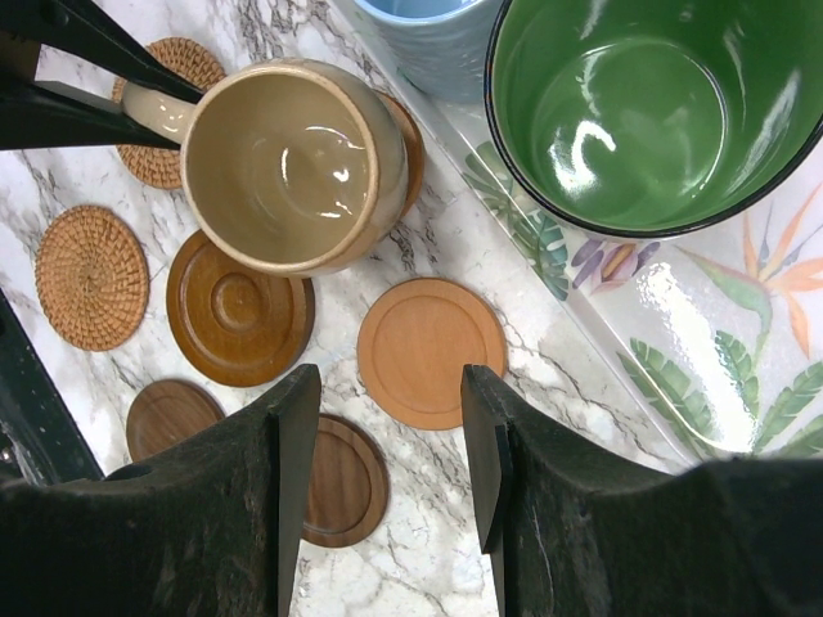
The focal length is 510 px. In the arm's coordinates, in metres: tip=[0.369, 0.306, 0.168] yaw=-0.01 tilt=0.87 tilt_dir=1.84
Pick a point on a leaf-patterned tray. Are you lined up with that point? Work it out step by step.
Leaf-patterned tray: pixel (704, 320)
Where the gripper would land if lowered straight down: (475, 328)
Gap right in the image ~ 0.117 m
Gap up in the image ~ 0.007 m
Image right, in the arm's axes = (cos(yaw), sin(yaw)) = (cos(-0.01), sin(-0.01)) = (1.000, -0.010)
Image up, in the arm's axes = (-sin(yaw), cos(yaw)) = (0.010, 1.000)
Move = gap right * image right + gap up * image up = 0.117 * (1.000, -0.010) + 0.007 * (0.010, 1.000) = (0.117, 0.006) m
Goal = tip + move = (0.369, 0.306) + (0.117, 0.006) = (0.486, 0.312) m
Length of the move = sqrt(0.117**2 + 0.006**2) = 0.117 m
Lined up (within 0.02 m)? 0.117 >= 0.02, so no
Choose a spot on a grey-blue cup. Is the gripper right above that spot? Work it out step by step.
Grey-blue cup: pixel (435, 39)
Where the gripper would land if lowered straight down: (475, 328)
Gap right in the image ~ -0.001 m
Gap up in the image ~ 0.124 m
Image right, in the arm's axes = (cos(yaw), sin(yaw)) = (cos(-0.01), sin(-0.01)) = (1.000, -0.010)
Image up, in the arm's axes = (-sin(yaw), cos(yaw)) = (0.010, 1.000)
Move = gap right * image right + gap up * image up = -0.001 * (1.000, -0.010) + 0.124 * (0.010, 1.000) = (0.000, 0.124) m
Goal = tip + move = (0.369, 0.306) + (0.000, 0.124) = (0.369, 0.430) m
Length of the move = sqrt(0.000**2 + 0.124**2) = 0.124 m
Lined up (within 0.02 m)? 0.124 >= 0.02, so no
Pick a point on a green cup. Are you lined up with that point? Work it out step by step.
Green cup: pixel (647, 118)
Where the gripper would land if lowered straight down: (475, 328)
Gap right in the image ~ 0.086 m
Gap up in the image ~ 0.105 m
Image right, in the arm's axes = (cos(yaw), sin(yaw)) = (cos(-0.01), sin(-0.01)) = (1.000, -0.010)
Image up, in the arm's axes = (-sin(yaw), cos(yaw)) = (0.010, 1.000)
Move = gap right * image right + gap up * image up = 0.086 * (1.000, -0.010) + 0.105 * (0.010, 1.000) = (0.087, 0.104) m
Goal = tip + move = (0.369, 0.306) + (0.087, 0.104) = (0.456, 0.410) m
Length of the move = sqrt(0.087**2 + 0.104**2) = 0.136 m
Lined up (within 0.02 m)? 0.136 >= 0.02, so no
